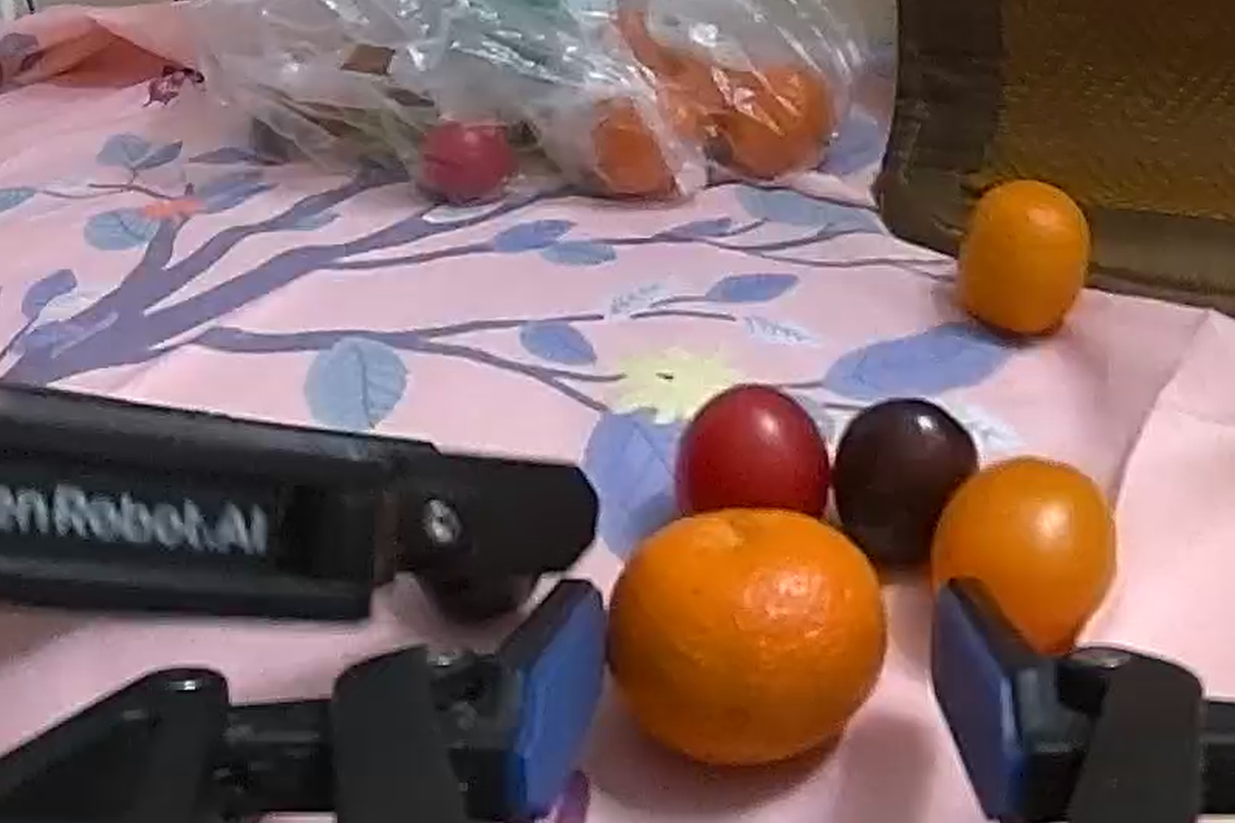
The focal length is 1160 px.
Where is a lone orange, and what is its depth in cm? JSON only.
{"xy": [1023, 252], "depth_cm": 25.8}
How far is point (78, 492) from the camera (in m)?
0.10
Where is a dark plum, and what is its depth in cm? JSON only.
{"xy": [901, 480], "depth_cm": 18.7}
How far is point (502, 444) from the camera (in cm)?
23.7
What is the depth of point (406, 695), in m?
0.09
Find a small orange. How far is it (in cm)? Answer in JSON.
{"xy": [1023, 546], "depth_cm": 17.0}
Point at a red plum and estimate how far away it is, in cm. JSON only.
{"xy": [756, 454], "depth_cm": 19.3}
